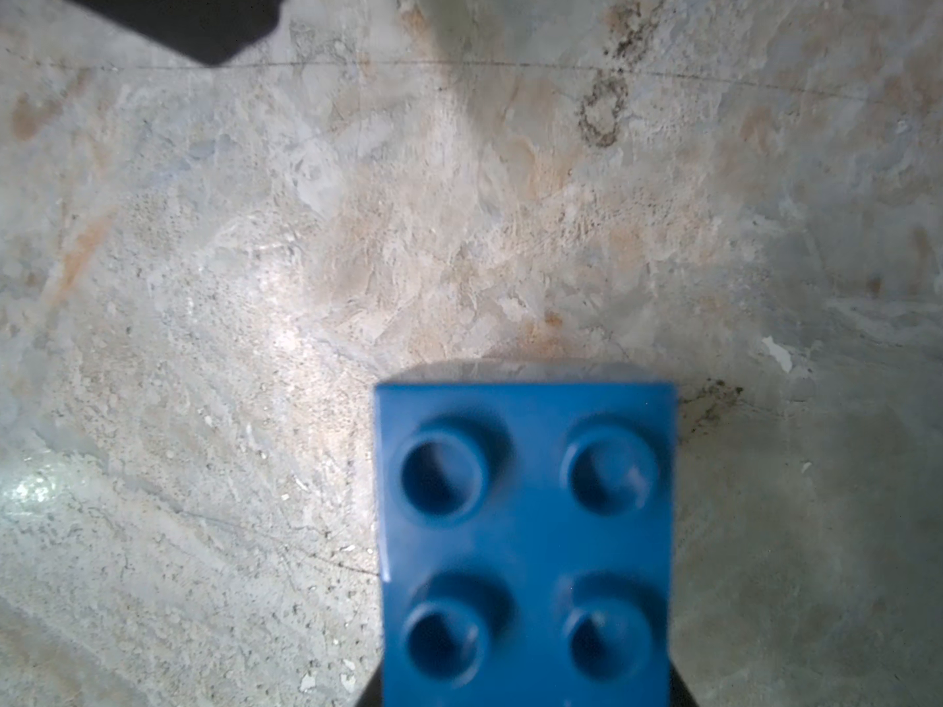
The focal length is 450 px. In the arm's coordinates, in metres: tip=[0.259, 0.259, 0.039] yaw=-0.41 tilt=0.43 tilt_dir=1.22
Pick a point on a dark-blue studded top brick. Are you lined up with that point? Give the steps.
Dark-blue studded top brick: at (533, 655)
Going straight down, the gripper lands at: (521, 545)
Error right in the image ≈ 0.003 m
Error up in the image ≈ 0.018 m (as if seen from straight overhead; perspective puts the point's pixel below the landing spot)
Image right, in the arm's axes = (cos(yaw), sin(yaw)) = (cos(-0.41), sin(-0.41)) = (0.917, -0.399)
Image up, in the arm's axes = (-sin(yaw), cos(yaw)) = (0.399, 0.917)
Move = error right × image right + error up × image up = 0.003 × (0.917, -0.399) + 0.018 × (0.399, 0.917) = (0.010, 0.015) m
Goal = tip + move = (0.259, 0.259) + (0.010, 0.015) = (0.269, 0.274) m
Distance to move = √(0.010² + 0.015²) = 0.018 m
Lined up (within 0.02 m)? 0.018 < 0.02, so yes
